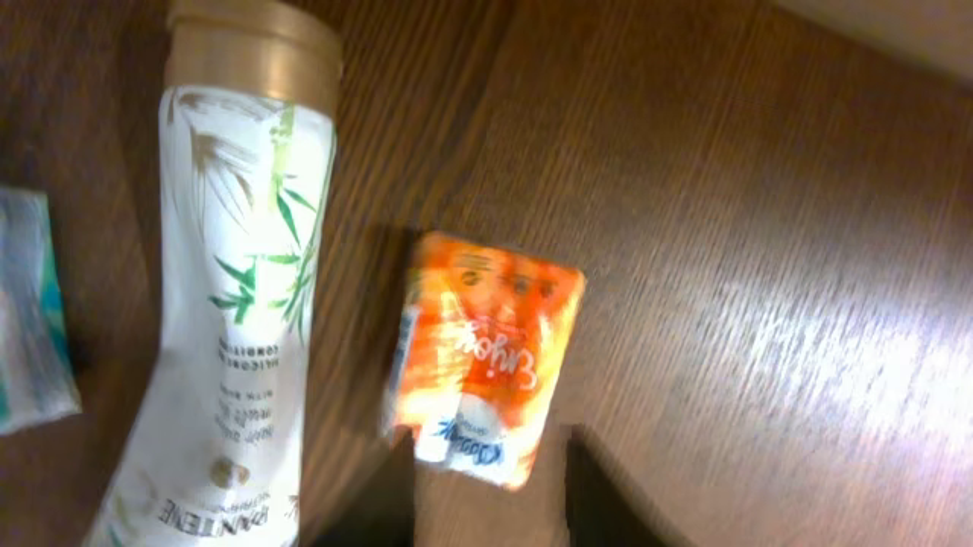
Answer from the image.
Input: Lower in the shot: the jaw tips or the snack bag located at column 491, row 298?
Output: the jaw tips
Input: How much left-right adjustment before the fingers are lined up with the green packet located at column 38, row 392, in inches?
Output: left by 5.7 in
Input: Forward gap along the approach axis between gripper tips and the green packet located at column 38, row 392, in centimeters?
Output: around 5.5 cm
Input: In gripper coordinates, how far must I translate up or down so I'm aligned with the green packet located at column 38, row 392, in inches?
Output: down by 1.2 in
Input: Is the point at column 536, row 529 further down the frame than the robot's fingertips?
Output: yes
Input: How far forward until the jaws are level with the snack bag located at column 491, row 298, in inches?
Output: around 2.7 in
